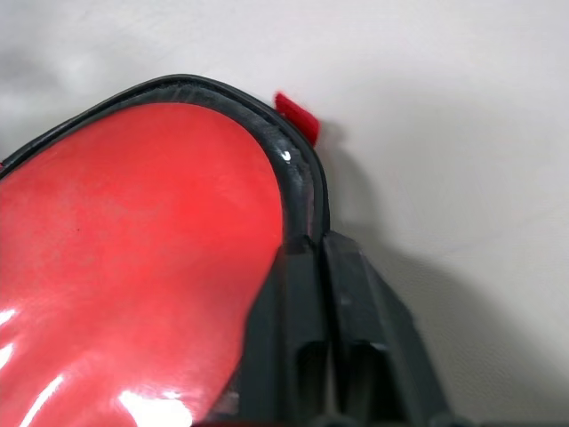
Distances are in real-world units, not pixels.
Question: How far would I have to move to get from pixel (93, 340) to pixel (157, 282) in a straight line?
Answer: 27 mm

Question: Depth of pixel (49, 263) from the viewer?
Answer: 130 mm

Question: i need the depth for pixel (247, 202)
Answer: 112 mm

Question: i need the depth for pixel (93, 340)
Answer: 109 mm

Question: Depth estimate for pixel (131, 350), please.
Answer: 103 mm

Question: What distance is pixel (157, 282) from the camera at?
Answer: 111 mm

